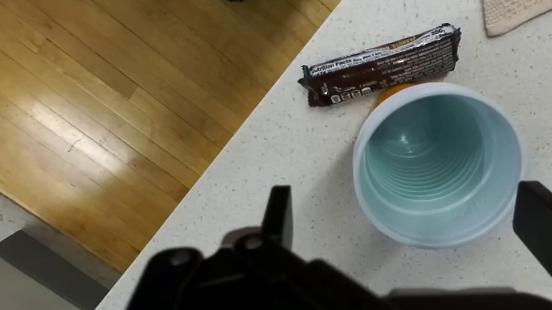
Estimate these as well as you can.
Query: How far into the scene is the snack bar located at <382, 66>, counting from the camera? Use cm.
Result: Roughly 31.9 cm from the viewpoint.
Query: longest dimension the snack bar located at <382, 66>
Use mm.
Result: around 122 mm
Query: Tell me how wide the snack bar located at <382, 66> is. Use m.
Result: About 0.033 m, judging by the image.
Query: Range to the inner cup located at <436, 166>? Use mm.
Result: Maybe 324 mm.
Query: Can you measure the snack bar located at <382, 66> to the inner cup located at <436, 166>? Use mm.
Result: About 88 mm.
